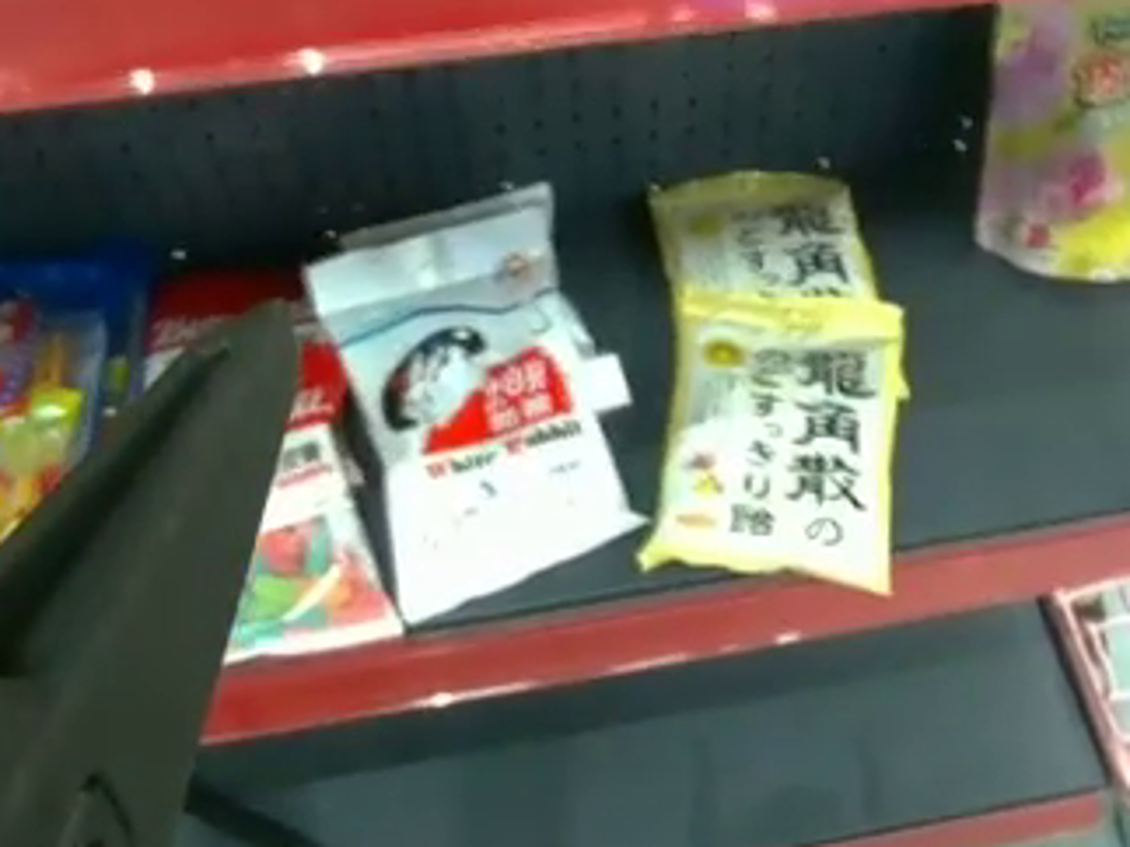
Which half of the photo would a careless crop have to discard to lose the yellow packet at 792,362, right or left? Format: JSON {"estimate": "right"}
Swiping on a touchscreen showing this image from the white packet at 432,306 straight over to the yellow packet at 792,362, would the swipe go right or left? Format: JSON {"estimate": "right"}
